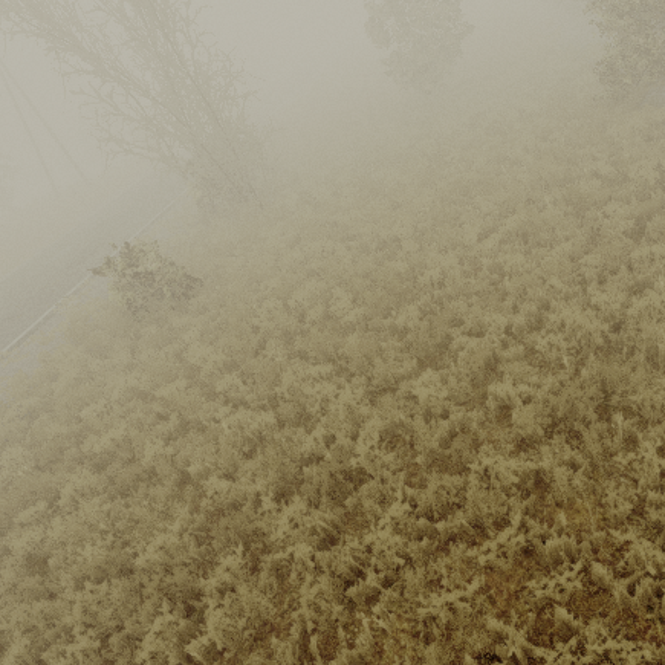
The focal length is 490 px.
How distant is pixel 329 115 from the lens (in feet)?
90.6

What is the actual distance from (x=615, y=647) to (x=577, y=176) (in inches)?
397

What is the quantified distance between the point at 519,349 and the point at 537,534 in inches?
111

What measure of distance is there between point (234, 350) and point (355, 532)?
4.84 meters

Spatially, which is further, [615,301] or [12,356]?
[12,356]

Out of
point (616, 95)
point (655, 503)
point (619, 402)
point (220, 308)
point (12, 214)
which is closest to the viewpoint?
point (655, 503)

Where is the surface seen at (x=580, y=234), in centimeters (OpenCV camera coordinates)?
(488, -195, 931)

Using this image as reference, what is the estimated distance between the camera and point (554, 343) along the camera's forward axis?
7086 millimetres

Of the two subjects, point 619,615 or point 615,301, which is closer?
point 619,615

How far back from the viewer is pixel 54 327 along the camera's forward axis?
15.7 metres

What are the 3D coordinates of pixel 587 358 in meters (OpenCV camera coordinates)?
(3.77, 0.36, 7.12)

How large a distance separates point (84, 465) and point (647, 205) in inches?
455

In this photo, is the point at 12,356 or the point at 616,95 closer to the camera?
the point at 616,95

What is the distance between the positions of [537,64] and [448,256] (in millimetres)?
14105

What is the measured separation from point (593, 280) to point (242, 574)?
273 inches

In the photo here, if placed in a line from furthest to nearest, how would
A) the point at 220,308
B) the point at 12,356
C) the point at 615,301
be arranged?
the point at 12,356 > the point at 220,308 > the point at 615,301

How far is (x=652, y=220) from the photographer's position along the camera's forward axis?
842 centimetres

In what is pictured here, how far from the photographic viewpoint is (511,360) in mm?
7377

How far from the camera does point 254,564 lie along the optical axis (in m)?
6.60

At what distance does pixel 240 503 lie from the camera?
7460mm

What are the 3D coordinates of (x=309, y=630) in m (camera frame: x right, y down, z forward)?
(-0.22, 2.94, 5.16)

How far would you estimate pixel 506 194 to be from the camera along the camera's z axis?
36.5 feet
